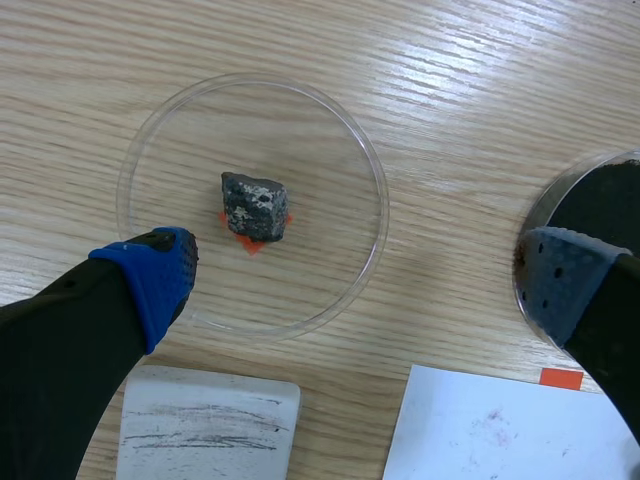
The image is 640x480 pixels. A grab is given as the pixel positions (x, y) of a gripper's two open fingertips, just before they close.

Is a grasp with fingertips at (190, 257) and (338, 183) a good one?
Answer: Yes

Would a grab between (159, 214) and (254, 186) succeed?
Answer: No

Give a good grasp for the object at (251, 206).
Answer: [[212, 145], [295, 264]]

